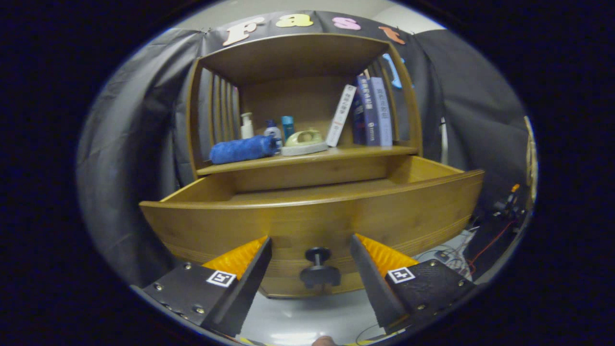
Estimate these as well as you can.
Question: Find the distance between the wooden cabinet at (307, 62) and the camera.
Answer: Roughly 43.5 centimetres from the viewpoint.

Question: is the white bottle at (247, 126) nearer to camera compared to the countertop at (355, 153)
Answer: No

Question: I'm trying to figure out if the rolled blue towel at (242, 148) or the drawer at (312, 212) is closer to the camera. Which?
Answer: Pretty sure it's the drawer.

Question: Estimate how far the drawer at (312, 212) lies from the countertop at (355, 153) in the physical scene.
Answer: Somewhere around 21.8 centimetres.

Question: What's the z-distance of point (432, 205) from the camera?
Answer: Roughly 13.8 centimetres from the viewpoint.

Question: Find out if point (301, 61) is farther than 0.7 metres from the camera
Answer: No

